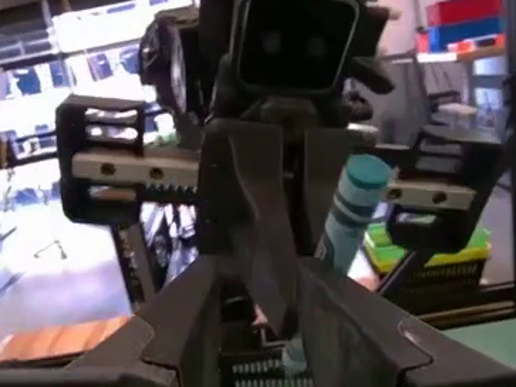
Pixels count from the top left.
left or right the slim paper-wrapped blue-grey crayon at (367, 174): right
